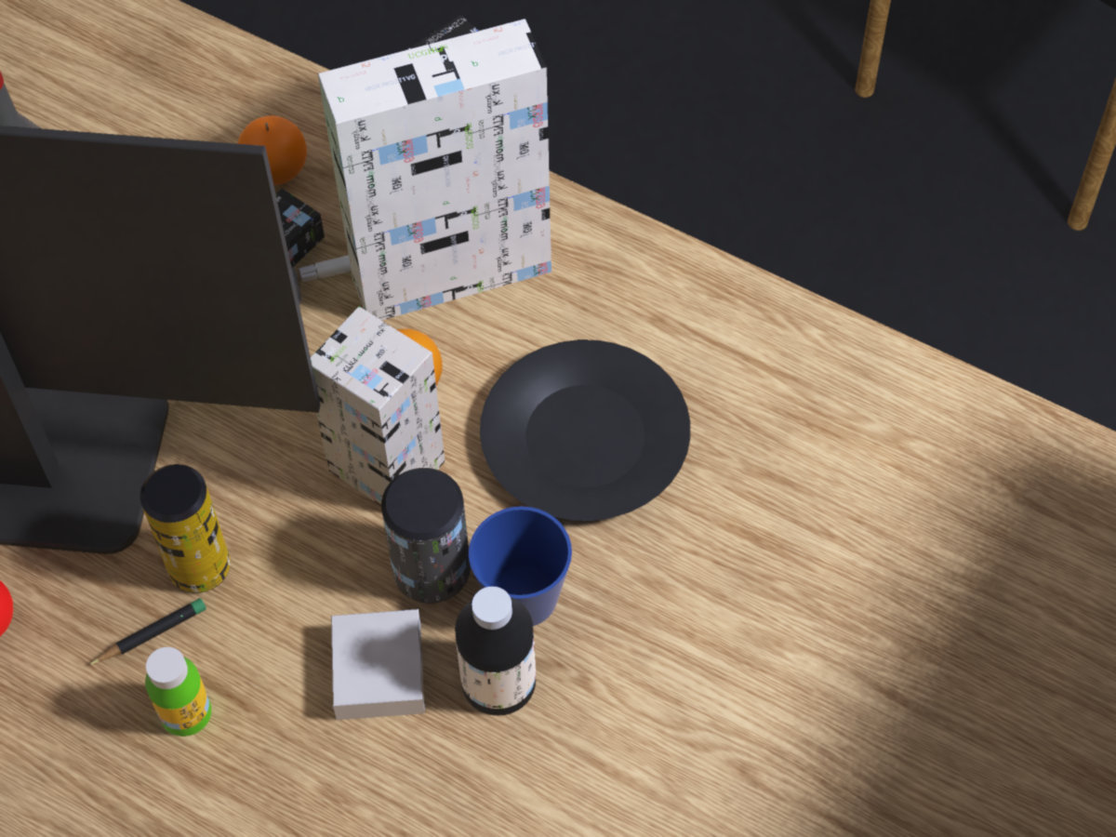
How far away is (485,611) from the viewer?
1.550 metres

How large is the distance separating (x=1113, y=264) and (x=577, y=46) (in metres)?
0.865

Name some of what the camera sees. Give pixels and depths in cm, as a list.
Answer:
- box (376, 404): 160.8 cm
- plug (325, 269): 187.9 cm

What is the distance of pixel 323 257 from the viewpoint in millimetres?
1900

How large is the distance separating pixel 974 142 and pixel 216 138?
1.411 metres

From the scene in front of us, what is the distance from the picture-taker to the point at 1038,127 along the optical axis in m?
3.025

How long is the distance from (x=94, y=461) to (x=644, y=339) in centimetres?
50.0

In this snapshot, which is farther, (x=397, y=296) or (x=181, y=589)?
(x=397, y=296)

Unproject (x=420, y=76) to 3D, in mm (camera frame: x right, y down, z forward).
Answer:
(-110, -275, 1638)

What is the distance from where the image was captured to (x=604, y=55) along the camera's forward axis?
3108 mm

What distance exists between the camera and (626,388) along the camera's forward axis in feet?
5.949

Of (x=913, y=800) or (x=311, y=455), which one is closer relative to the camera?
(x=913, y=800)

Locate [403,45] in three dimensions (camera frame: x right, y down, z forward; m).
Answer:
(-0.237, -0.572, 3.123)

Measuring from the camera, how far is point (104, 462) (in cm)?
177.7

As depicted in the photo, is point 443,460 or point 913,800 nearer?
point 913,800

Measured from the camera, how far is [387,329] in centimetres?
164.5

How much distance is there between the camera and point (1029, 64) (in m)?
3.089

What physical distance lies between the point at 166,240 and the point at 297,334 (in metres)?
0.137
